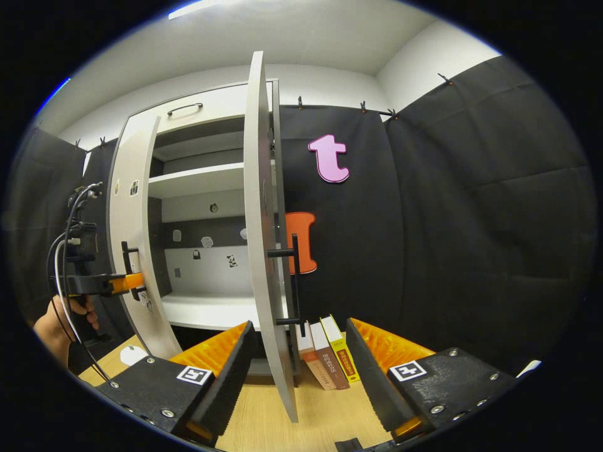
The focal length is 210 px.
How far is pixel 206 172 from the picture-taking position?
387 mm

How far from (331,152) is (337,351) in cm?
78.3

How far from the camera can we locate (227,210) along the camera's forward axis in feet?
1.987

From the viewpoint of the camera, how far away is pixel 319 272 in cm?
73.3

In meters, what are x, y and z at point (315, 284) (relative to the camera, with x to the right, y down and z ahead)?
(0.054, 0.249, 0.728)

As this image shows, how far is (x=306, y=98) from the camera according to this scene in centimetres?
101.9

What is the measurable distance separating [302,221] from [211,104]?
53.7 centimetres

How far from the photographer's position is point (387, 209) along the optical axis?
2.563 ft

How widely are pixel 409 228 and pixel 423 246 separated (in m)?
0.116

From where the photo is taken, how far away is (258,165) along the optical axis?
0.161 m

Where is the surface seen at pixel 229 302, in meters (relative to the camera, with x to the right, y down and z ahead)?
(-0.212, 0.257, 0.526)

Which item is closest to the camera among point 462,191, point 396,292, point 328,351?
point 328,351

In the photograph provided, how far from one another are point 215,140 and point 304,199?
16.07 inches

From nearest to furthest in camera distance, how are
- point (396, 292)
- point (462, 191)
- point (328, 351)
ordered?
point (328, 351) < point (462, 191) < point (396, 292)

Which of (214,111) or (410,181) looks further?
(410,181)

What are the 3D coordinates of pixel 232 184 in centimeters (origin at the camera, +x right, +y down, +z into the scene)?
(-18.7, -12.9, 51.6)

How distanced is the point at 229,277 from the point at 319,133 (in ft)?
2.470

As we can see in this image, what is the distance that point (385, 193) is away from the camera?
789mm

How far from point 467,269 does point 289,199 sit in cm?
72.8

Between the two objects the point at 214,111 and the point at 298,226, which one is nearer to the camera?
the point at 214,111

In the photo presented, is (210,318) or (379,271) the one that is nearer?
(210,318)

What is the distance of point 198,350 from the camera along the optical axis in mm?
86

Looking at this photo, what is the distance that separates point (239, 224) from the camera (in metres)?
0.611
